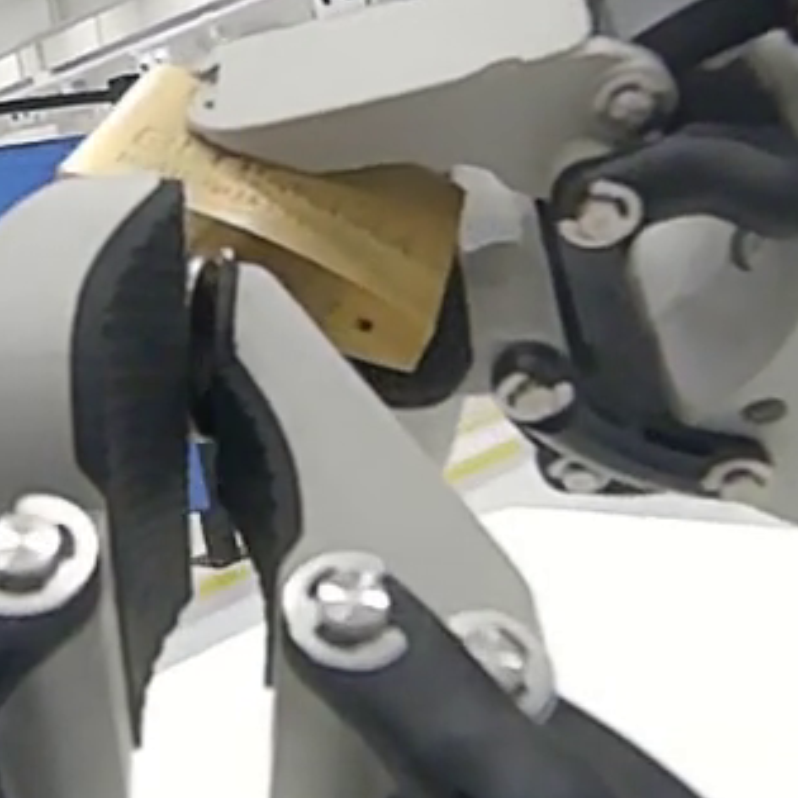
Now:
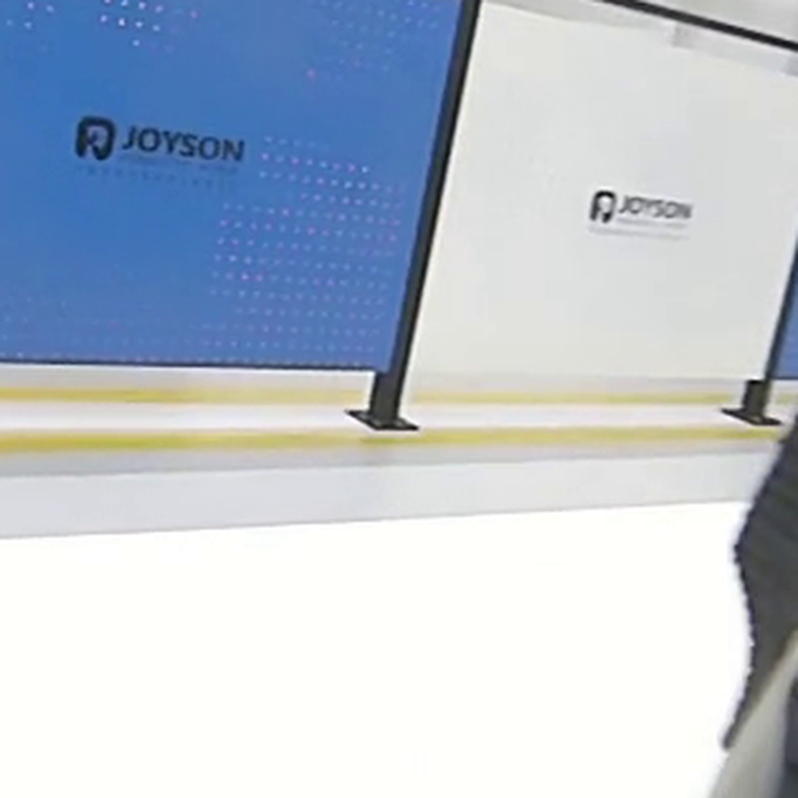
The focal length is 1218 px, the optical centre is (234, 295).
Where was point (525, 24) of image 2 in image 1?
hidden
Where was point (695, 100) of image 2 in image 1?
hidden
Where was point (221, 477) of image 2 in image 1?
hidden
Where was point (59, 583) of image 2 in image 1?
out of view
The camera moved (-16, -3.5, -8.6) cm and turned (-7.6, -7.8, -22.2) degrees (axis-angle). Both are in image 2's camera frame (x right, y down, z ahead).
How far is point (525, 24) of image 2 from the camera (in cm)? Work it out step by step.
Same point in image 1: hidden, so can't triangulate
Estimated depth ≈ 297.6 cm
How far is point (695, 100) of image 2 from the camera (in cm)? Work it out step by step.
Same point in image 1: hidden, so can't triangulate
Estimated depth ≈ 333.1 cm
